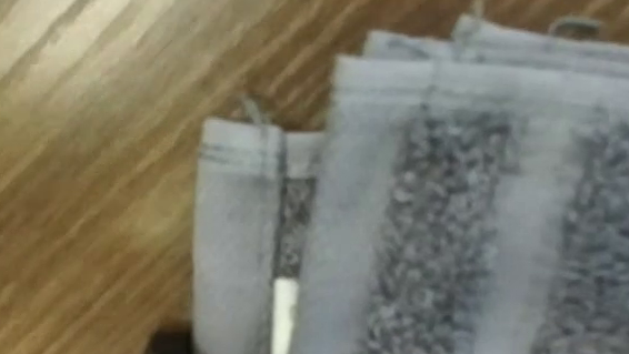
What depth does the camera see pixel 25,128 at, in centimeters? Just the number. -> 15
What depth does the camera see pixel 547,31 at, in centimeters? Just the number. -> 13
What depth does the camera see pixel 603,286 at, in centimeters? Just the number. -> 14
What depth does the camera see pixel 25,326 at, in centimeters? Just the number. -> 16
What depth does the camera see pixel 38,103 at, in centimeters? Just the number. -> 15
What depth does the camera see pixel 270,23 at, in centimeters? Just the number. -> 14
